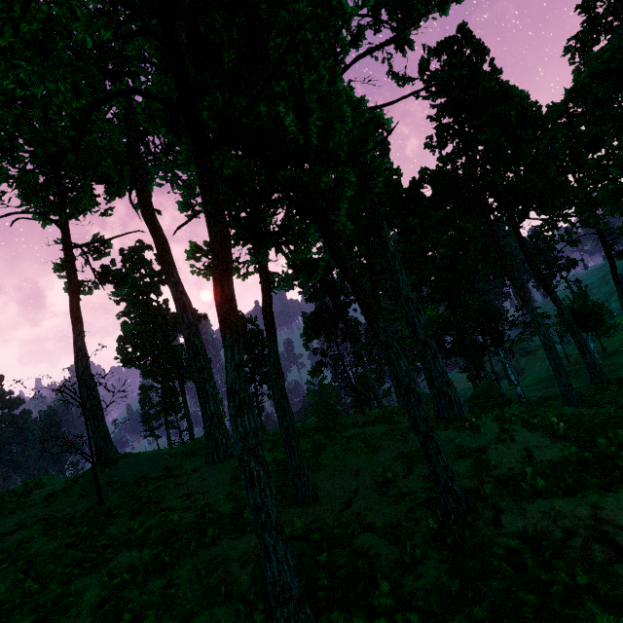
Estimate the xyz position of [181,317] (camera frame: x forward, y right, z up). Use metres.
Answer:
(16.97, -7.08, -0.34)

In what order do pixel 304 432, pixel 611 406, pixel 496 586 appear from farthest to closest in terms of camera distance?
1. pixel 611 406
2. pixel 304 432
3. pixel 496 586

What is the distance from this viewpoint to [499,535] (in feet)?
23.7

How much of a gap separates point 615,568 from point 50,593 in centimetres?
1309

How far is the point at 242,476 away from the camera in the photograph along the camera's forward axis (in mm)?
6363

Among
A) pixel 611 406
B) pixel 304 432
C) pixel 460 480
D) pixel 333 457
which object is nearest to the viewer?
pixel 460 480

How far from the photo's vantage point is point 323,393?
6488 centimetres

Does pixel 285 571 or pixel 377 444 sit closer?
pixel 285 571

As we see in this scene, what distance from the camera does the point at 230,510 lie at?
11578 mm

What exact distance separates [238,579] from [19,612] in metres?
5.75

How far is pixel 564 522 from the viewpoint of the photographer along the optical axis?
6.94 m

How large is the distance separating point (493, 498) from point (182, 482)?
12.7 meters

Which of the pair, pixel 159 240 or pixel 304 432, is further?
pixel 304 432

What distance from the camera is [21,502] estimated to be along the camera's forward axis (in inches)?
583

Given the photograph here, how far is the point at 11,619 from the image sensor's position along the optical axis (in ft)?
25.6

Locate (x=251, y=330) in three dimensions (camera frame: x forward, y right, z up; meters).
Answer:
(46.34, -8.91, -2.82)

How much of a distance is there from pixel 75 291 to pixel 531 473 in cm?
2331

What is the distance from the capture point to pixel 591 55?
73.3 meters

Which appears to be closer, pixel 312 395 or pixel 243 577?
pixel 243 577

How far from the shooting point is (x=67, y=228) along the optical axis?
1923 centimetres

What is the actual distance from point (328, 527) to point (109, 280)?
2111 cm

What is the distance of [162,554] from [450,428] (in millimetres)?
11865

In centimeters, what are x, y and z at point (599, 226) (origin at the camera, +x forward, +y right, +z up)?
(2464, 2275, 674)
